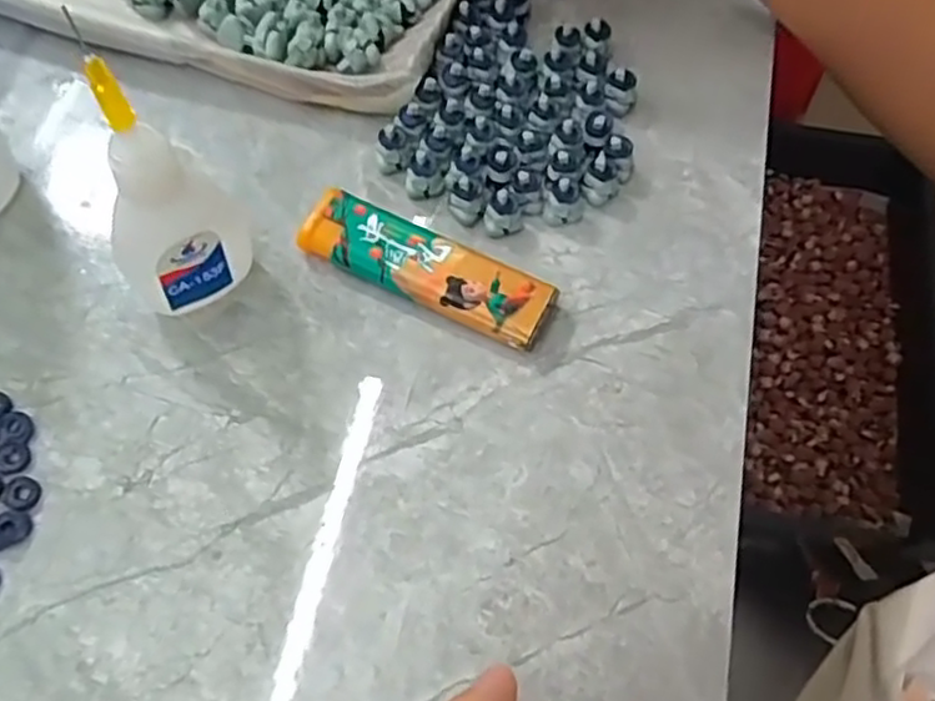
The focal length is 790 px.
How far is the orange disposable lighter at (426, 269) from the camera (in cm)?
24.1
